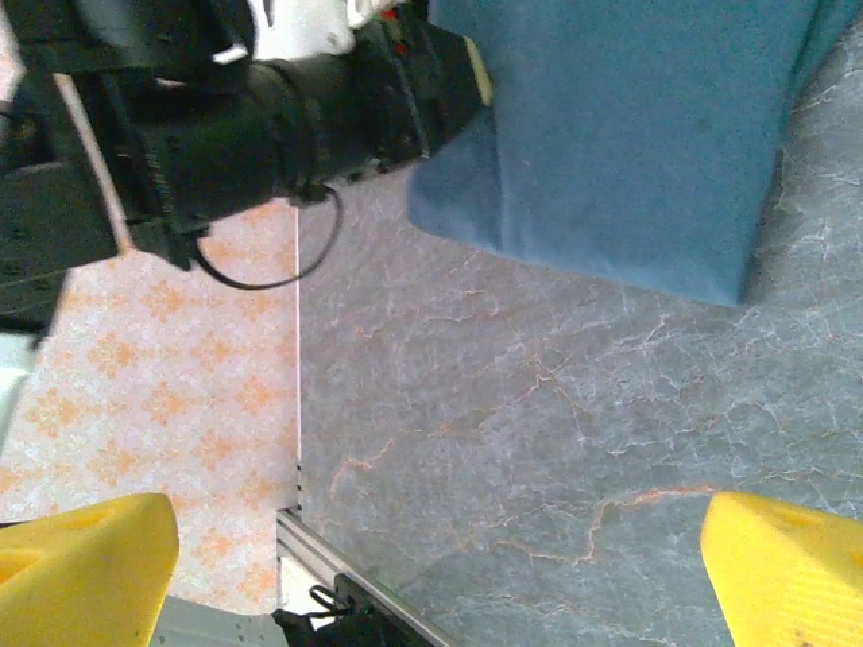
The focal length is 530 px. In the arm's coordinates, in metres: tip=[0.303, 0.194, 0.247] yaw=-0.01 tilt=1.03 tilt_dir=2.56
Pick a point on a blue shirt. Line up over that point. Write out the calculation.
Blue shirt: at (634, 121)
Spot straight below the gripper: right of the picture
Offset right in the picture ~ -0.079 m
Offset up in the picture ~ 0.141 m
Picture right, in the arm's axes = (cos(yaw), sin(yaw)) = (cos(-0.01), sin(-0.01)) = (1.000, -0.010)
Picture up, in the arm's axes = (-sin(yaw), cos(yaw)) = (0.010, 1.000)
Move = offset right * picture right + offset up * picture up = -0.079 * (1.000, -0.010) + 0.141 * (0.010, 1.000) = (-0.078, 0.142) m
Goal = tip + move = (0.303, 0.194) + (-0.078, 0.142) = (0.225, 0.336) m
Distance to move = sqrt((-0.078)**2 + 0.142**2) = 0.162 m
Lined up before the move (within 0.02 m)? 0.162 >= 0.02, so no
